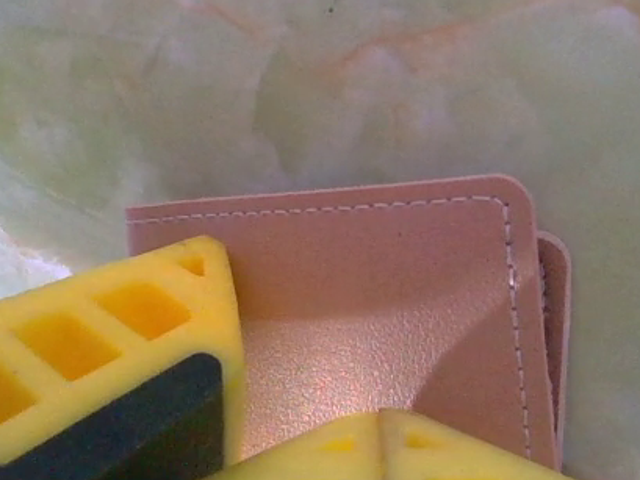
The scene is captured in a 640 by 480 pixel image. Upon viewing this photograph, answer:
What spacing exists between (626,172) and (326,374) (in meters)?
0.057

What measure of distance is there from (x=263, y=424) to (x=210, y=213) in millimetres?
38

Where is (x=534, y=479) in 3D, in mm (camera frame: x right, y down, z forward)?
(24, 27, 69)

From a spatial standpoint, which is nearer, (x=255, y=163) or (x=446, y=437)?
(x=446, y=437)

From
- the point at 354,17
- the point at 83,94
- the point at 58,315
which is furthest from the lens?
the point at 83,94

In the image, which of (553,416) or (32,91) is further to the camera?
(32,91)

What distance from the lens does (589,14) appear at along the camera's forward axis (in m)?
0.079

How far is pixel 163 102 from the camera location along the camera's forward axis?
11.8cm

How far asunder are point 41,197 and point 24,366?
8.6 centimetres

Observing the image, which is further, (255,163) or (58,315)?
(255,163)

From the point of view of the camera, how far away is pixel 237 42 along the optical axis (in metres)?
0.107

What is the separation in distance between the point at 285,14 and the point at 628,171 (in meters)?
0.060

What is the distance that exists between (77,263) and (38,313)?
72 mm

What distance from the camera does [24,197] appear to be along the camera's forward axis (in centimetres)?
14.4

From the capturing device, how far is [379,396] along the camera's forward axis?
10.1 cm

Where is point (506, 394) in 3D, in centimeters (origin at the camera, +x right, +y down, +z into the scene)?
(2.8, 2.3, 9.2)

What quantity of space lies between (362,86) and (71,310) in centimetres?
5.4

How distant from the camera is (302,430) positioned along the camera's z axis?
0.356ft

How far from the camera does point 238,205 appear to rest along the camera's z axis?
0.342 feet

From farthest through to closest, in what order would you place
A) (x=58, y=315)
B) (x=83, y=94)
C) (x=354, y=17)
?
(x=83, y=94) → (x=354, y=17) → (x=58, y=315)

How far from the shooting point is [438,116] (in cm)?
9.2

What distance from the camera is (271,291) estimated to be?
0.343 ft

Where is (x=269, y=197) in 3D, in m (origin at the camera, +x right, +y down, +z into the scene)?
(-0.008, -0.007, 0.102)
